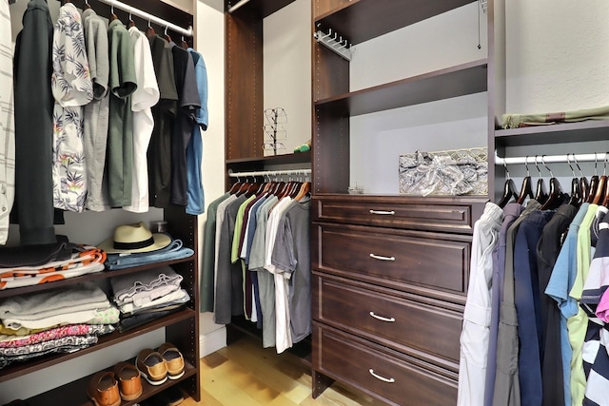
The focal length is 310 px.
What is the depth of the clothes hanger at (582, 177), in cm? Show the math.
Edge pixels: (575, 154), (585, 202)
Physical size ~ 17.1 cm
Apparent size = sqrt((585 - 575)**2 + (202 - 154)**2) = 49 px
Distance = focal length * physical size / apparent size = 310 * 17.1 / 49 = 108.2 cm
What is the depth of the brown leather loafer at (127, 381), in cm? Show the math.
Edge pixels: (124, 361), (134, 400)
Physical size ~ 18.7 cm
Apparent size = sqrt((134 - 124)**2 + (400 - 361)**2) = 40 px
Distance = focal length * physical size / apparent size = 310 * 18.7 / 40 = 144.9 cm
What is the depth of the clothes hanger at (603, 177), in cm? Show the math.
Edge pixels: (608, 152), (595, 204)
Physical size ~ 17.3 cm
Apparent size = sqrt((608 - 595)**2 + (204 - 152)**2) = 54 px
Distance = focal length * physical size / apparent size = 310 * 17.3 / 54 = 99.3 cm
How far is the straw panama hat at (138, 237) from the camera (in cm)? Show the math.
Edge pixels: (97, 246), (171, 239)
Physical size ~ 36.4 cm
Apparent size = sqrt((171 - 97)**2 + (246 - 239)**2) = 74 px
Distance = focal length * physical size / apparent size = 310 * 36.4 / 74 = 152.5 cm
